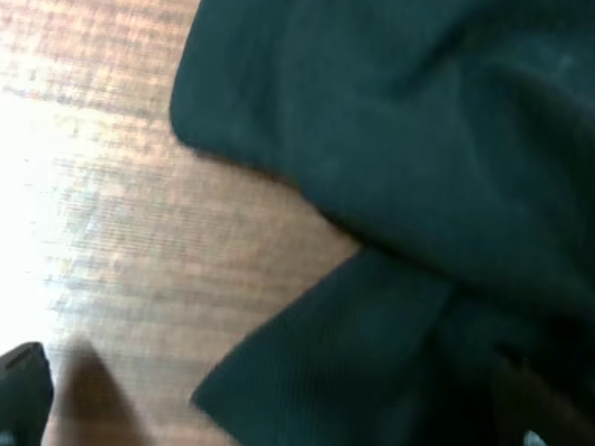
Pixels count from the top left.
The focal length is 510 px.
To grasp the dark fabric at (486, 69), the jaws have to slide right.
To be level with the dark fabric, the gripper must still advance 2.0 inches.
